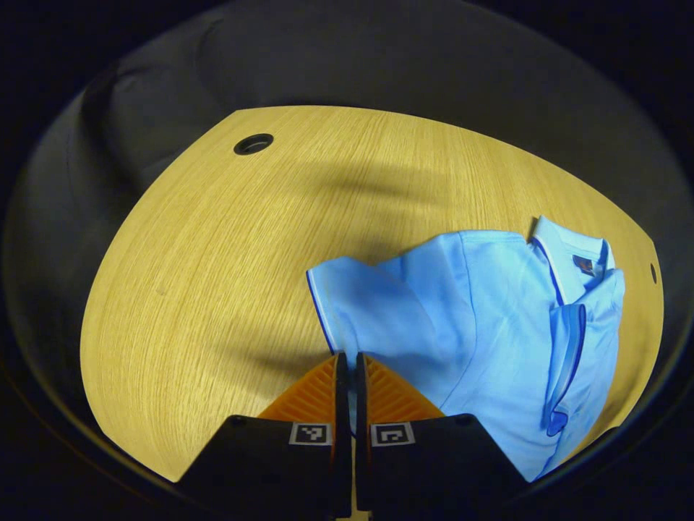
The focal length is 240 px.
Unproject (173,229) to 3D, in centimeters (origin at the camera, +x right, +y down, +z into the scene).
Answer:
(-20.4, -4.2, 21.3)

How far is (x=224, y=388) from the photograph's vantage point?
0.448 ft

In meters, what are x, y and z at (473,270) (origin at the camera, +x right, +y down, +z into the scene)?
(0.103, 0.008, 0.167)

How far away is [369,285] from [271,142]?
26.2 centimetres

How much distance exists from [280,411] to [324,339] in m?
0.078

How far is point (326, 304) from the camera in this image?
15.8 cm

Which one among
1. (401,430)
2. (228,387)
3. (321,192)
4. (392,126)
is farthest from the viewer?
(392,126)

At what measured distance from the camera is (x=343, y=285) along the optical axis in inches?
6.45

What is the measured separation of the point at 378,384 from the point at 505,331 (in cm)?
11.9

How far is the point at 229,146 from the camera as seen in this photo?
0.280 m

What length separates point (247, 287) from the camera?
0.176 meters

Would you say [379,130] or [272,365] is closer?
[272,365]

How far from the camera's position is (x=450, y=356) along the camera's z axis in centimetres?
14.1

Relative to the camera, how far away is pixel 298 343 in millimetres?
153

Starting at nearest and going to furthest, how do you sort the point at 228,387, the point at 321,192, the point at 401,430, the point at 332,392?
the point at 401,430 < the point at 332,392 < the point at 228,387 < the point at 321,192

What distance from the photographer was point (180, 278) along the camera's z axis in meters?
0.182

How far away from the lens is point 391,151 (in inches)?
9.89

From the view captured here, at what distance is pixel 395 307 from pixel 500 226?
152mm

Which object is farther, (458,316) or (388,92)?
(388,92)

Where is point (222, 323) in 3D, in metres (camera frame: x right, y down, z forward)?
(-0.102, 0.057, 0.162)

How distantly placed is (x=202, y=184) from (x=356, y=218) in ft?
0.698

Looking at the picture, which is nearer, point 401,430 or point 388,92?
point 401,430

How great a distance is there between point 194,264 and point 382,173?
0.725 ft
